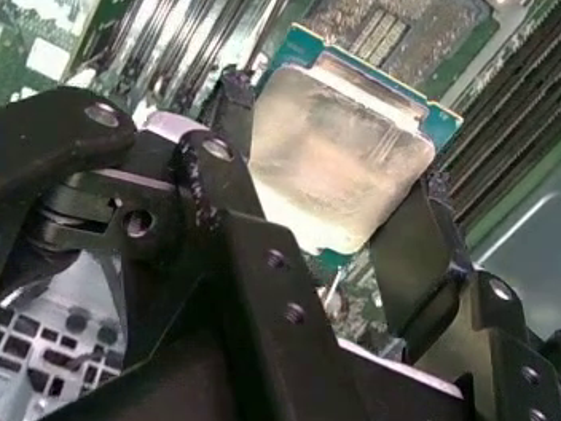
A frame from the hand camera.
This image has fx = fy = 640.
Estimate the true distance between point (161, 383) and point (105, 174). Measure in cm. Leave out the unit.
4.1
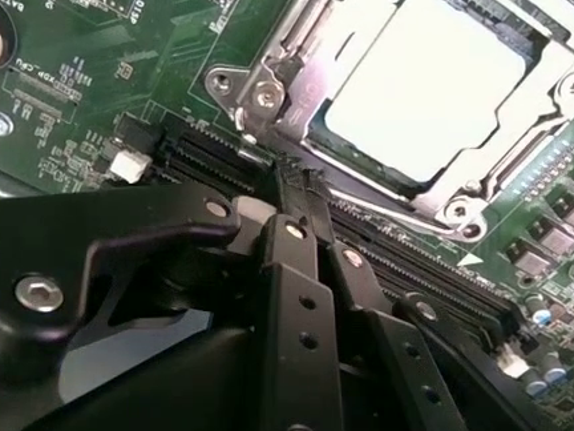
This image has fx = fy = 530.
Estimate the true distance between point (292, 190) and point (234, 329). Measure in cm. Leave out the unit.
6.5
